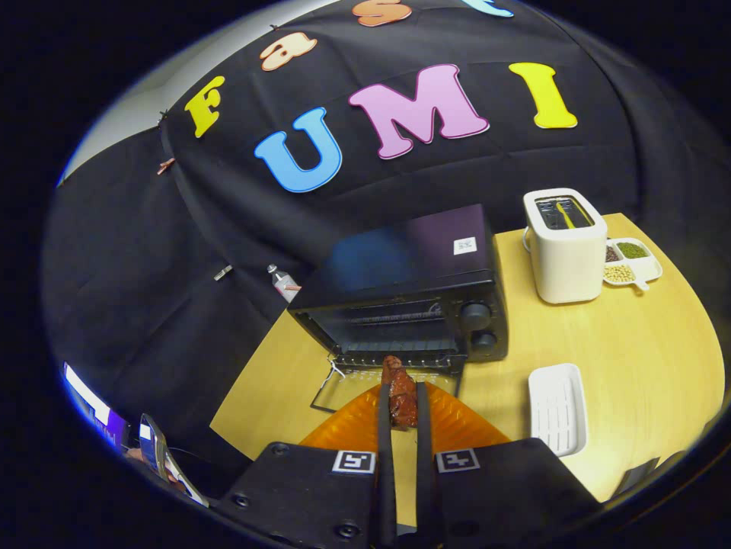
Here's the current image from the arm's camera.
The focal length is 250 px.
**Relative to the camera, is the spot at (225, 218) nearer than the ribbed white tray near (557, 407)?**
Nope.

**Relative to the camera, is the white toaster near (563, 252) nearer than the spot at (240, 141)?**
Yep.

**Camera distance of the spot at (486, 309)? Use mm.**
239 mm, roughly.

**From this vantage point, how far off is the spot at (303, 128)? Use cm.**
69.2 cm.

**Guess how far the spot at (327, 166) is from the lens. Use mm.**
I'd say 764 mm.

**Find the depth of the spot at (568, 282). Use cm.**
I'd say 29.6 cm.

